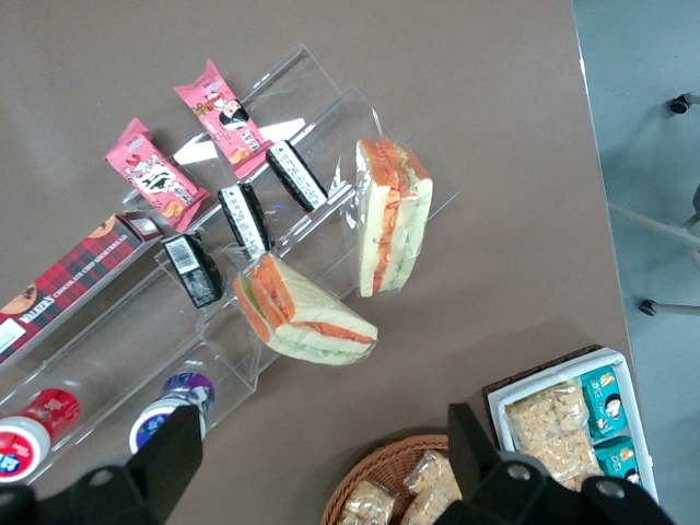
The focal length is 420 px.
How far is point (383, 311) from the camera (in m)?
0.586
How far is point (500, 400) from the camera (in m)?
0.585
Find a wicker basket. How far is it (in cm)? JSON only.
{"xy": [403, 491], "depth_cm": 59.8}
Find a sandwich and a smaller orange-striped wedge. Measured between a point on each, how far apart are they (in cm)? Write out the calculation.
Sandwich: pixel (385, 217), depth ≈ 33.0 cm
Smaller orange-striped wedge: pixel (305, 314), depth ≈ 32.1 cm
Offset in the image plane ≈ 9.7 cm
Depth offset = 33.0 - 32.1 = 0.9 cm
Straight-line distance = √(offset in the image plane² + depth offset²) = √(9.7² + 0.9²) = 9.7 cm
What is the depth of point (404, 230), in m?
0.348
